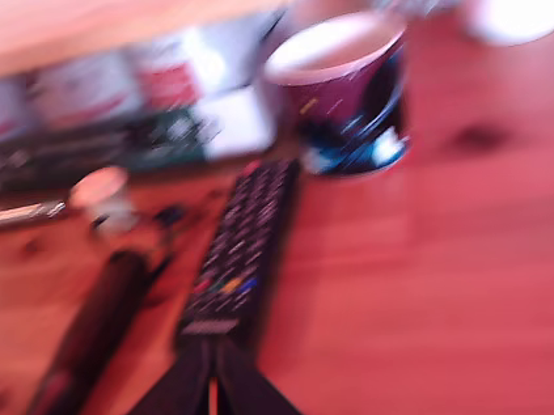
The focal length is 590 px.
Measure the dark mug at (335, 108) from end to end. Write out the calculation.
Actual size ≈ 10.8 cm
Edge pixels: (335, 17), (335, 173)
Size in pixels = 173 - 17 = 156 px
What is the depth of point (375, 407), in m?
0.264
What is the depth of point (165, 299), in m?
0.370
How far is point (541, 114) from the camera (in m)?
0.397
